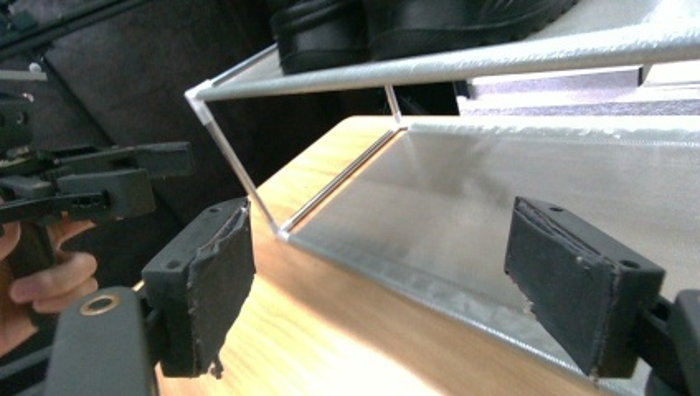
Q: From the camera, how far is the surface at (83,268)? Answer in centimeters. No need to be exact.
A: About 22 cm
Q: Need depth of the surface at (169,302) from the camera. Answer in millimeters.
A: About 64 mm
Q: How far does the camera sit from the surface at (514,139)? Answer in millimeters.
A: About 421 mm
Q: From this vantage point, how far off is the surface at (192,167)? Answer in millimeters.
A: About 276 mm
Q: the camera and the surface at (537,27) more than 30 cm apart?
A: No
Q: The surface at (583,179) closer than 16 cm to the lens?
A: No
